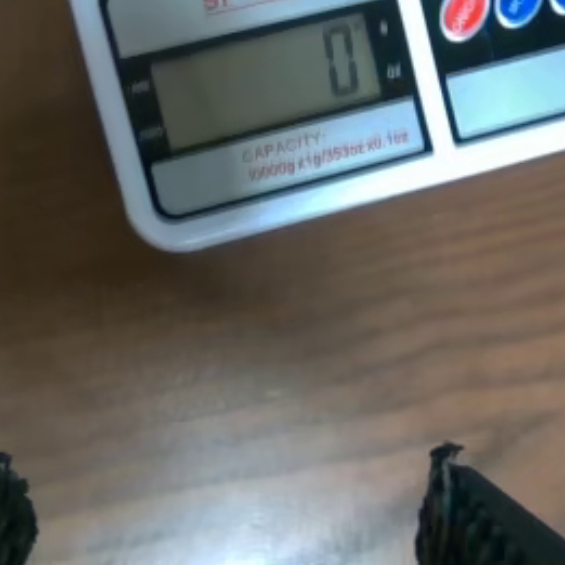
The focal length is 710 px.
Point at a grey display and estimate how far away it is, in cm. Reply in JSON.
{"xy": [271, 81], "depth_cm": 16.1}
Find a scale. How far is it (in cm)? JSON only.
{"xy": [371, 31], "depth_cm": 16.3}
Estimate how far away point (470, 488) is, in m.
0.089
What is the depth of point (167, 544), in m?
0.170
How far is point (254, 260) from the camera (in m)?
0.175
